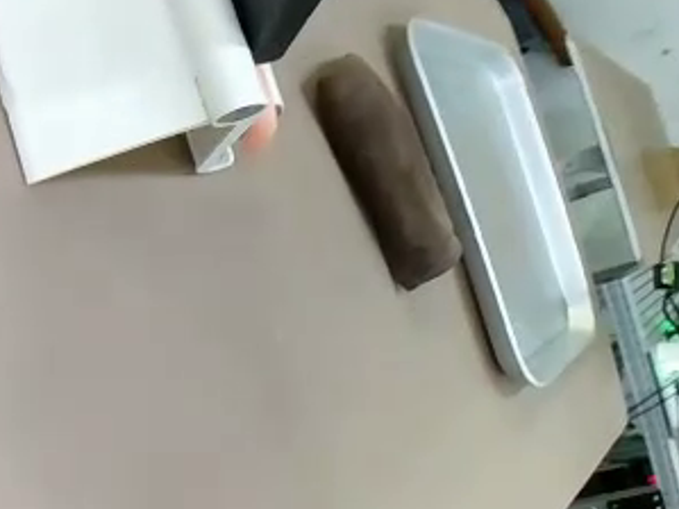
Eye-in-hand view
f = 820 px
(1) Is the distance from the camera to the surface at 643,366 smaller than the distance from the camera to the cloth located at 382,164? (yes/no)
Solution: no
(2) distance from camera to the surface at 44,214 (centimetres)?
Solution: 35.5
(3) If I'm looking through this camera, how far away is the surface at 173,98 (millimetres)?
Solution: 357
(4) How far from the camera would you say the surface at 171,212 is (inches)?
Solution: 16.8
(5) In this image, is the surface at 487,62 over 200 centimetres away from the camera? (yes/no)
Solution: no
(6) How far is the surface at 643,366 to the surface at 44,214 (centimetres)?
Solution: 198.8
